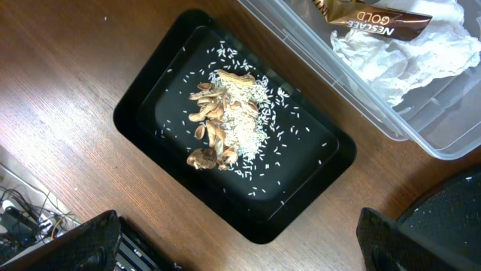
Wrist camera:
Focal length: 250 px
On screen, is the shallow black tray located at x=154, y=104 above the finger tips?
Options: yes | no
yes

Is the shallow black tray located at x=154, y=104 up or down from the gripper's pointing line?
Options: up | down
down

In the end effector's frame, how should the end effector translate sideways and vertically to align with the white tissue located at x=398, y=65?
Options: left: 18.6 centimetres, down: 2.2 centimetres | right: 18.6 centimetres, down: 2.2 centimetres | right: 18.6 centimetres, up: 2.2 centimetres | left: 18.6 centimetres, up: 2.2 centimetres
right: 18.6 centimetres, up: 2.2 centimetres

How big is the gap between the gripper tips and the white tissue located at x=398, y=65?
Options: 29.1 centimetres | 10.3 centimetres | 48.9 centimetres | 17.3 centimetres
29.1 centimetres

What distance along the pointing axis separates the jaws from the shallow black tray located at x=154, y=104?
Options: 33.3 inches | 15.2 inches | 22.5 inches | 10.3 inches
10.3 inches

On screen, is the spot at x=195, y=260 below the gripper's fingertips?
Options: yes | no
yes

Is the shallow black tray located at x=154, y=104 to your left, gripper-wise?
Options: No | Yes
Yes

